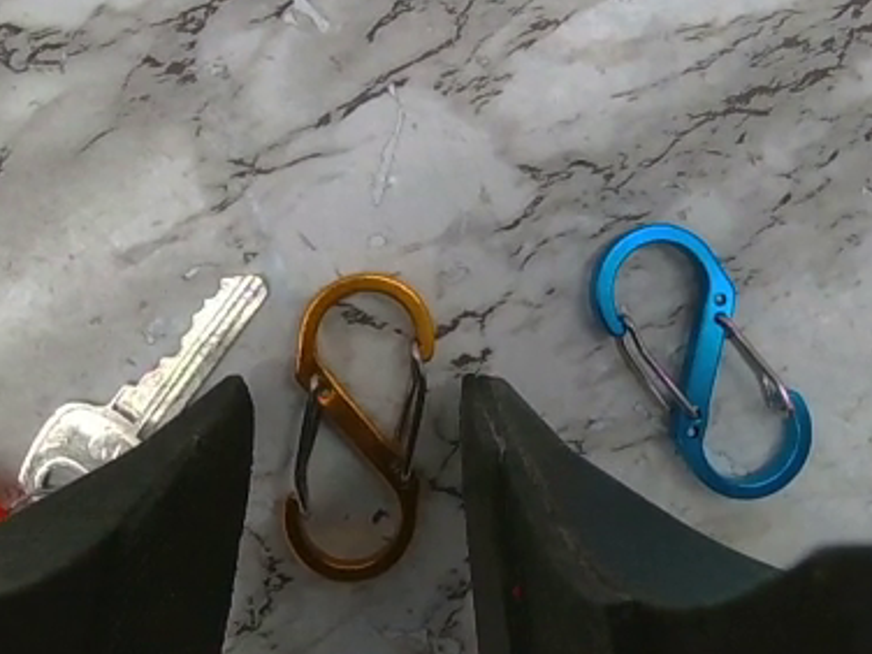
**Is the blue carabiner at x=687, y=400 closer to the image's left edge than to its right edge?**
no

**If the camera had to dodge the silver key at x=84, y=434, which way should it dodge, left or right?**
right

